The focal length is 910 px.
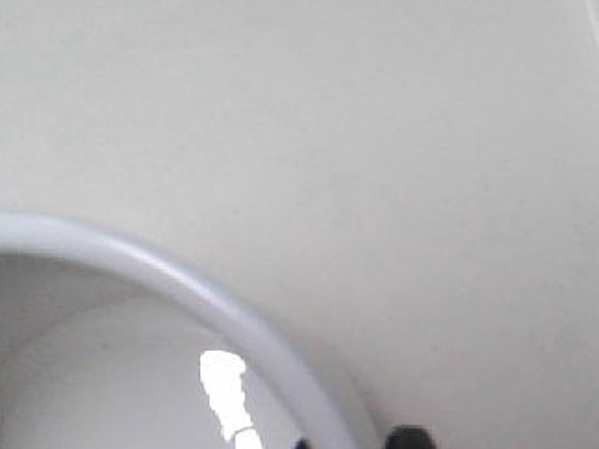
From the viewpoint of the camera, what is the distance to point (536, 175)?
0.237 meters

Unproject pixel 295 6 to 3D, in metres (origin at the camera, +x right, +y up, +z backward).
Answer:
(-0.001, 0.056, -0.239)

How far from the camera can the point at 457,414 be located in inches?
8.78

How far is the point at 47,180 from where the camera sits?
0.224m

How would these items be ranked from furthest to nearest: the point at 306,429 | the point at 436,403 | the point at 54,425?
the point at 436,403, the point at 54,425, the point at 306,429

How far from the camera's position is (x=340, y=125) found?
0.234 m

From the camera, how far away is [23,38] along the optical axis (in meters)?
0.231

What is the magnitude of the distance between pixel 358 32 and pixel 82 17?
0.228 ft

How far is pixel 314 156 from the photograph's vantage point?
232 mm

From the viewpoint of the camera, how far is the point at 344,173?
0.232m

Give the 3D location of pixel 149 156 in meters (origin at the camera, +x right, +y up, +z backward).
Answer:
(-0.037, 0.017, -0.228)

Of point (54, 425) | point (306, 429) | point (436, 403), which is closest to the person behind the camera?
point (306, 429)

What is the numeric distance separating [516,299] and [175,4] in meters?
0.115

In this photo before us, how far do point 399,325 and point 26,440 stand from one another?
0.311 feet

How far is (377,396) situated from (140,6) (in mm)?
114

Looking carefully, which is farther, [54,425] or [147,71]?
[147,71]

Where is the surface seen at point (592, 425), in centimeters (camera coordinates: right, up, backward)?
(7.4, -5.1, -22.5)

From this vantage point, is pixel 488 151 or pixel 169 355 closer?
pixel 169 355

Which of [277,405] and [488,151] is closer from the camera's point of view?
[277,405]

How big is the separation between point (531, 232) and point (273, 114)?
7.3cm

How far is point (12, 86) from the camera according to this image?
0.749ft

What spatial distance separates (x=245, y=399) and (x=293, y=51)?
0.102 m

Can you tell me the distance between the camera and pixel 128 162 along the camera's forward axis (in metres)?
0.227
